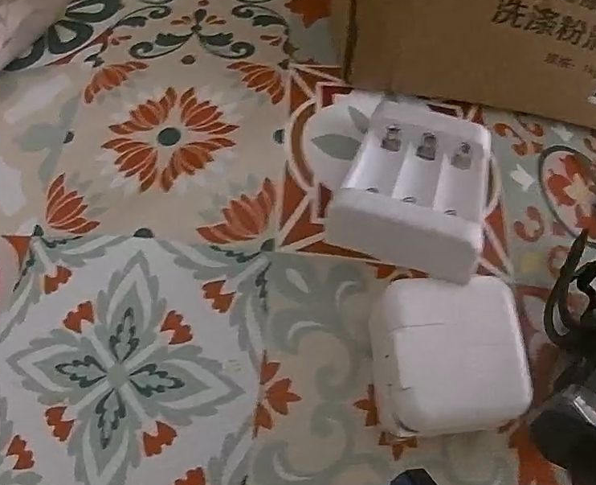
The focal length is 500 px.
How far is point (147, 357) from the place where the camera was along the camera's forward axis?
0.153 m

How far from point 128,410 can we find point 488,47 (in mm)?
194

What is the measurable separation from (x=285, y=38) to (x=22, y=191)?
0.144 meters

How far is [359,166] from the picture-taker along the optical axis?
0.172 metres

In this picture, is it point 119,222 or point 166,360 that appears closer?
point 166,360

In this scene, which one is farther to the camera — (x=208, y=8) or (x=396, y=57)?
(x=208, y=8)

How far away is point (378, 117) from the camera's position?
188 millimetres

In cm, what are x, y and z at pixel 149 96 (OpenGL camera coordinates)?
(-6.3, 6.7, -20.9)

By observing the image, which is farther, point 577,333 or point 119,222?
point 119,222

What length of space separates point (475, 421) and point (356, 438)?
0.131 feet

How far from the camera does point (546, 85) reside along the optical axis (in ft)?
0.645

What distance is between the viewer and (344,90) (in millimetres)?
214

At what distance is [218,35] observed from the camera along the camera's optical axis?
23.2 centimetres

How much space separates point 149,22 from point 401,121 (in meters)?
0.145

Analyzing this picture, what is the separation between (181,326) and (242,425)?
39mm

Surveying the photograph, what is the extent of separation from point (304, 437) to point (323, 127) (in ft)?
0.400

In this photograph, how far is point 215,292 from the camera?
6.54 inches

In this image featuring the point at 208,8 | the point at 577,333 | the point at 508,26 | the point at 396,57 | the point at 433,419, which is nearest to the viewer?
the point at 433,419

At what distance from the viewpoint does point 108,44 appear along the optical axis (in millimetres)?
228

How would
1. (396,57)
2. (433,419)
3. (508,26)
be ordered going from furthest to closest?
1. (396,57)
2. (508,26)
3. (433,419)

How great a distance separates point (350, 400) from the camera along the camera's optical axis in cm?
15.2

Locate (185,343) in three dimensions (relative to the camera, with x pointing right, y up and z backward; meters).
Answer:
(-0.037, -0.033, -0.157)

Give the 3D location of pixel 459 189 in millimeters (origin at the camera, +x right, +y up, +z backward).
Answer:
(56, 20, -165)
